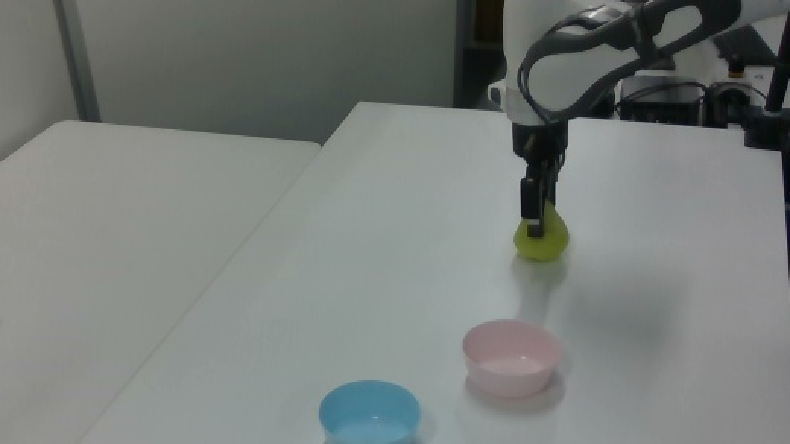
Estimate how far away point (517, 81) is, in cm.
120.6
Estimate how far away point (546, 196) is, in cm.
129.4
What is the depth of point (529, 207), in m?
1.304
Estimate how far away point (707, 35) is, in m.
0.966
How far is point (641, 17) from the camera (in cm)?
99.0
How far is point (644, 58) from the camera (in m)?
1.010
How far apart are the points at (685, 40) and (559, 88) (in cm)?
14.4
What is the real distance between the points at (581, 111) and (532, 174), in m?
0.189
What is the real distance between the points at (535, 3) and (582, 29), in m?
0.086
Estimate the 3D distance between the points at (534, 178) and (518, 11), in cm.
22.4
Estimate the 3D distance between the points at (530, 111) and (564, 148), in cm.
8.3
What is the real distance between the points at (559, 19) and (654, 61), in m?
0.176
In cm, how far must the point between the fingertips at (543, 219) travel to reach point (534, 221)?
6.0
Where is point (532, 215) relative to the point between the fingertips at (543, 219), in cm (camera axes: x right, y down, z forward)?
-3.5, 0.5, -8.0
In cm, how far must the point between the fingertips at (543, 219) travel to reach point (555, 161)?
9.3
